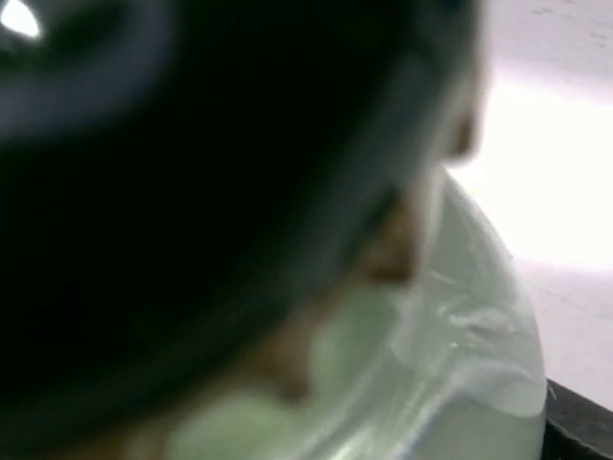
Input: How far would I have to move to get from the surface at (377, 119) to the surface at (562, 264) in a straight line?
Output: 7.5 cm
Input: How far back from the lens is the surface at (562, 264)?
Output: 17.8 cm
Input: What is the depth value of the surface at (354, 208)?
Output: 20.1 cm
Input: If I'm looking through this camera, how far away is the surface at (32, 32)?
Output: 23.6 cm
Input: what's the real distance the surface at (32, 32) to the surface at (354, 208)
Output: 13.8 cm
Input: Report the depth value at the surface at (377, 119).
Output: 21.1 cm
